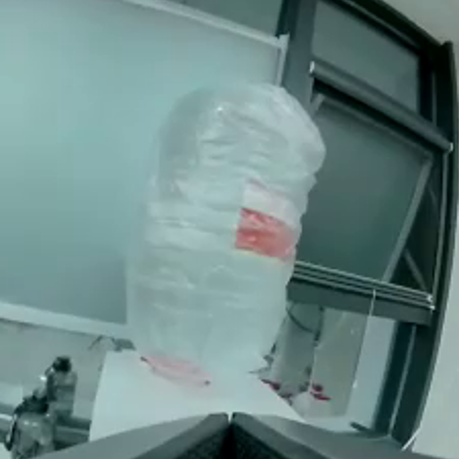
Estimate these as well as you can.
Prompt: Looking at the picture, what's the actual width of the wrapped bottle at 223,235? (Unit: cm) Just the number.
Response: 23.0

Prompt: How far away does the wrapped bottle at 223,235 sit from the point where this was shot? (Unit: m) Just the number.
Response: 0.397

